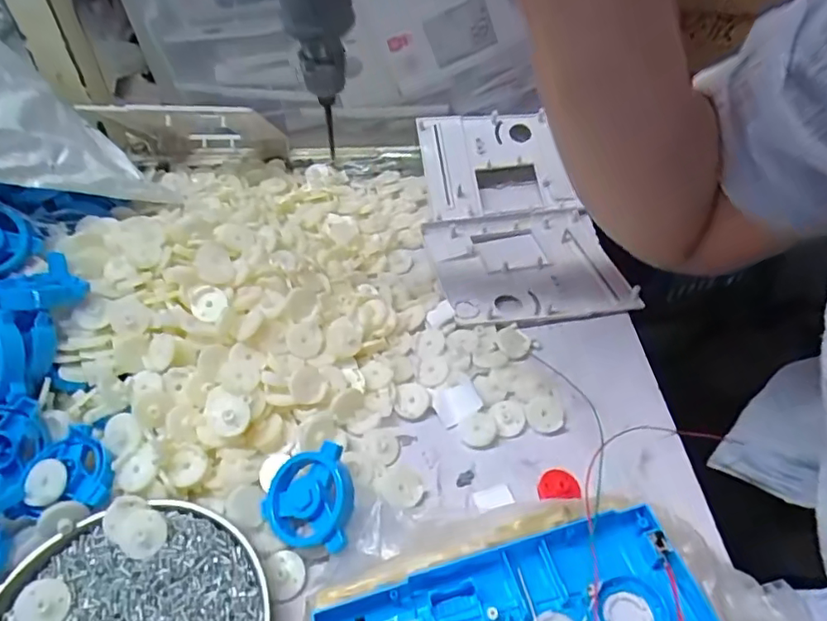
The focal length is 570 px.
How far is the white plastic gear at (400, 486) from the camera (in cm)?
33.1
